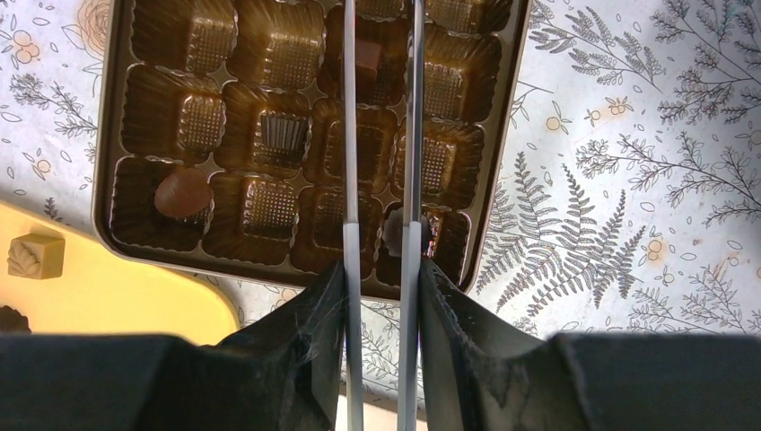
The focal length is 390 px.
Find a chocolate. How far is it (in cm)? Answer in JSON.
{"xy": [183, 195], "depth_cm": 20.9}
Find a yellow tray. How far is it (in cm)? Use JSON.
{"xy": [115, 295], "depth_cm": 23.5}
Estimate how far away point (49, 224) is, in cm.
21.9
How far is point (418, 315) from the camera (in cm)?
12.6
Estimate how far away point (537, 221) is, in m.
0.245
